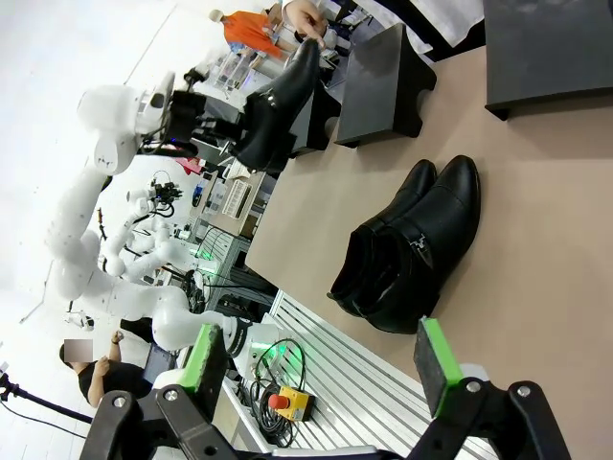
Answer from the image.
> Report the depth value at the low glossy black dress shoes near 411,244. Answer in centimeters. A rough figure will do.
approx. 42 cm
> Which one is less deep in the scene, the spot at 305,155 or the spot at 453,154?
the spot at 453,154
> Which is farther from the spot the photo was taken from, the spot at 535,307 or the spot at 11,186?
the spot at 11,186
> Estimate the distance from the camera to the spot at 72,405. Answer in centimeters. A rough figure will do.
approx. 334 cm
